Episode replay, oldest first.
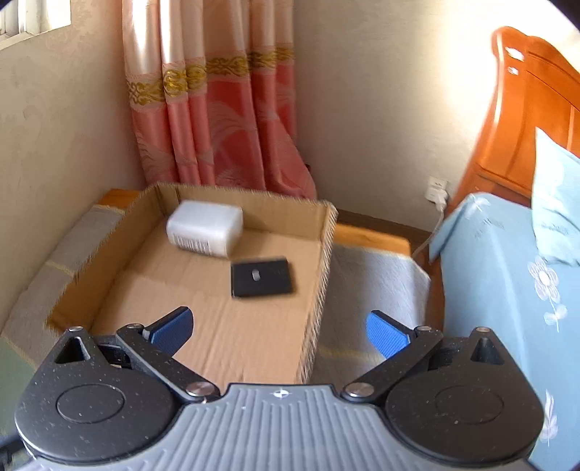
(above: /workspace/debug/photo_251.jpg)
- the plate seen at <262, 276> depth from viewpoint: 11.9 in
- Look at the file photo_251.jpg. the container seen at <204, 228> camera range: 12.4 in
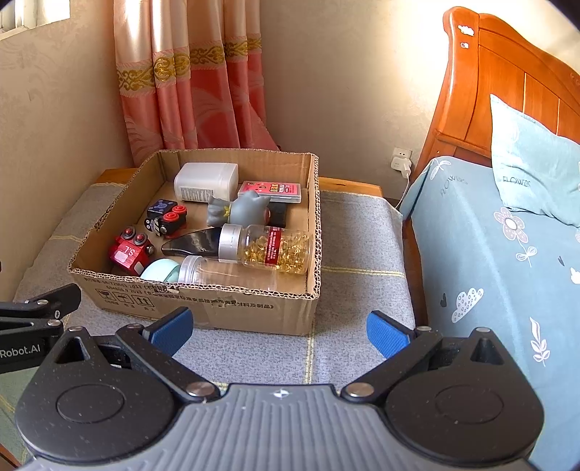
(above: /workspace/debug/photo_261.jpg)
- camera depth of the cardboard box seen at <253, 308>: 8.8 in
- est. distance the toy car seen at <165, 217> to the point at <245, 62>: 22.5 in
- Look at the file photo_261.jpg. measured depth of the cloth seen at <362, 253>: 13.7 in
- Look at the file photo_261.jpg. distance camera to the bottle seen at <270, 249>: 10.4 in
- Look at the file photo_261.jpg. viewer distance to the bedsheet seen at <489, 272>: 19.4 in
